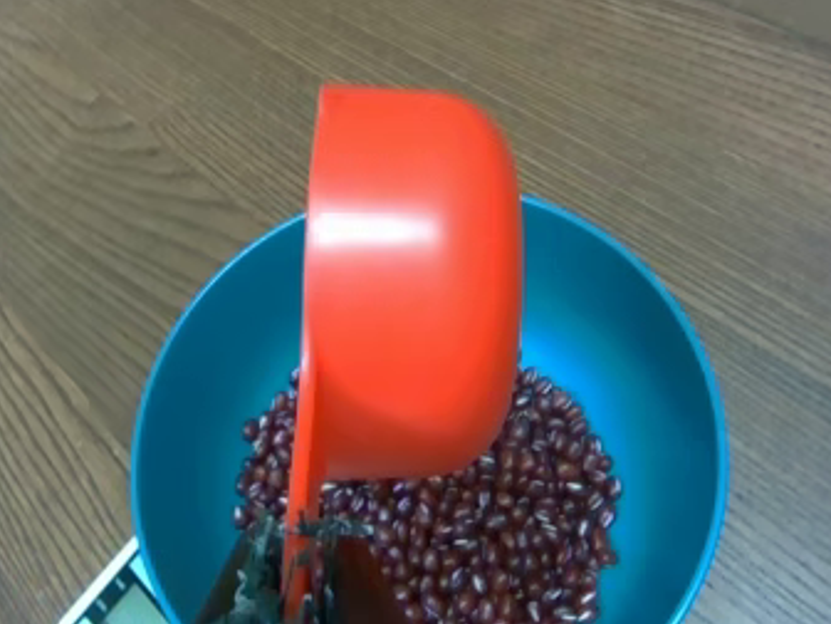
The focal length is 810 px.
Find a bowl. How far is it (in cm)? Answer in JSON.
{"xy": [612, 342], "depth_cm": 25.8}
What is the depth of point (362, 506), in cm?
26.4
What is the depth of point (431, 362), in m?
0.102
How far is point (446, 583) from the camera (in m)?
0.245
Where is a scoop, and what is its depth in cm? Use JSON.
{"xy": [414, 199], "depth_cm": 10.3}
